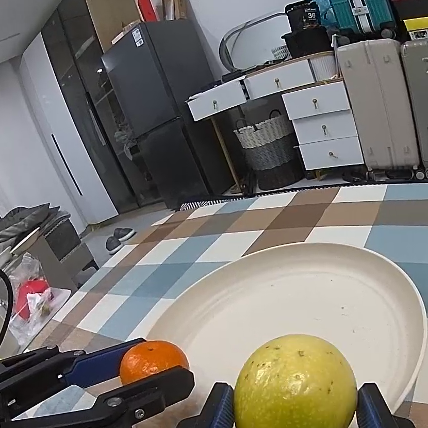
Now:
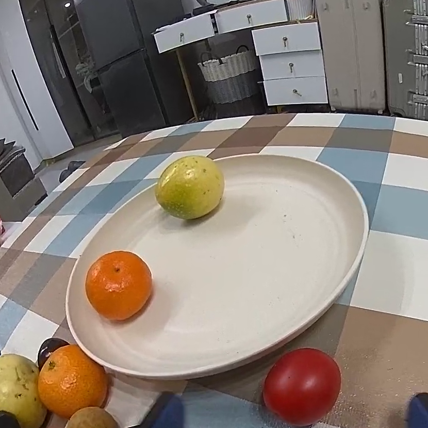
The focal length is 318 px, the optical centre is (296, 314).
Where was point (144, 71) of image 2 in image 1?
[182, 139]
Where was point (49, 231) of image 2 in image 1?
[102, 310]
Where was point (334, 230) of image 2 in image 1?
[393, 323]
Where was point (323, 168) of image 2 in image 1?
[376, 257]
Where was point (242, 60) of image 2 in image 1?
[276, 125]
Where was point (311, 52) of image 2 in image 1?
[342, 113]
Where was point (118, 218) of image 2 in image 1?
[175, 309]
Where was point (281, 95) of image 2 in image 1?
[318, 159]
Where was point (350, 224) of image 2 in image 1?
[409, 316]
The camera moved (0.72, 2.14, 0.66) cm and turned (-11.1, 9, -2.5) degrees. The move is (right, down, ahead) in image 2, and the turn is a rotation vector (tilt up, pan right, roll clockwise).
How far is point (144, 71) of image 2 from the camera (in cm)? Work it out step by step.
In image 1: (182, 139)
Lens distortion: too large to triangulate
Estimated depth ~ 133.8 cm
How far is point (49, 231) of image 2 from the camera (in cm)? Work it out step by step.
In image 1: (102, 310)
Lens distortion: too large to triangulate
Estimated depth ~ 28.8 cm
